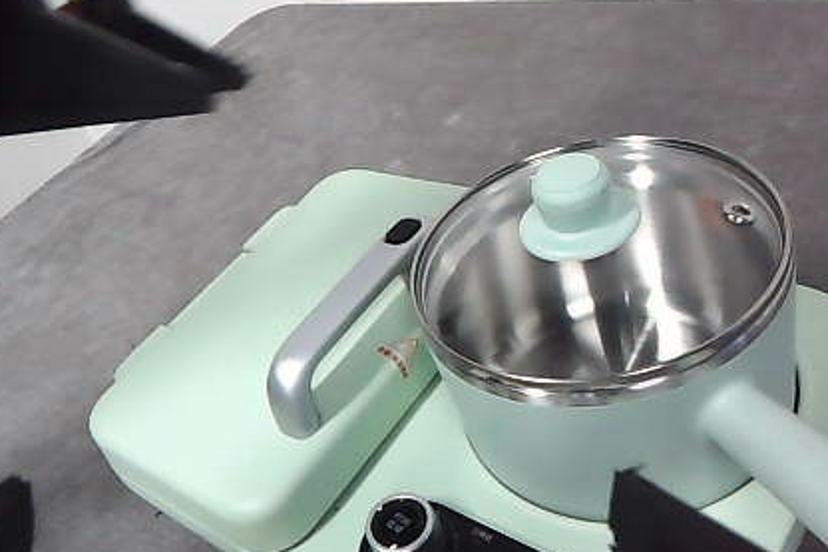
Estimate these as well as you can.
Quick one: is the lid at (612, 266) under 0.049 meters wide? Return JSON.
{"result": false}

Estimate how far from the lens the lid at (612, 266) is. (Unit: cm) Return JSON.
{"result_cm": 36.9}

